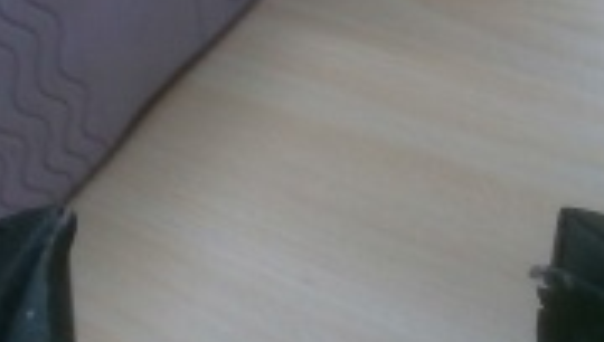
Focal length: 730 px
What distance is point <370, 68> from the camera at? Measure in centimeters. Roughly is fine. Answer in a sentence.
=> Seen from the camera, point <370, 68> lies at a depth of 22 centimetres.
Depth of point <58, 38> from the viewer? Measure in centimeters. Roughly is fine. Answer in a sentence.
=> From the viewpoint of this photo, point <58, 38> is 17 centimetres away.
What's the range from the camera to point <159, 286>? Measure in centimeters. Roughly is fine. Answer in a sentence.
=> From the lens, point <159, 286> is about 17 centimetres away.
what is distance of point <384, 165> to the camera
Measure in centimeters. Roughly is fine. Answer in a sentence.
=> The distance between the lens and point <384, 165> is 19 centimetres.
